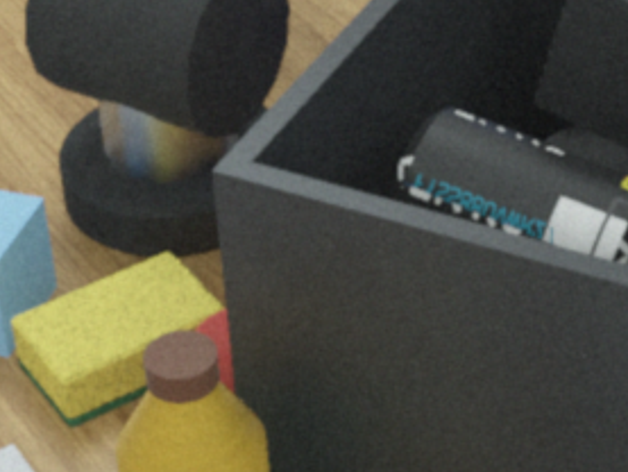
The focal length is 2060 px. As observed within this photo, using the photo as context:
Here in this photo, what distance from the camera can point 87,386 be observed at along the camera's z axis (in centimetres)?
103.3

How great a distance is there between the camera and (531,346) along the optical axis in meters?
0.81

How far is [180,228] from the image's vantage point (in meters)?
1.13

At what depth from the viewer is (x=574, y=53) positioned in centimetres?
91.4

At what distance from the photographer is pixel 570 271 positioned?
0.78 m

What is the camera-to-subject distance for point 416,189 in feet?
2.90

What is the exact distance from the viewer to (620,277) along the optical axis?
2.525 ft
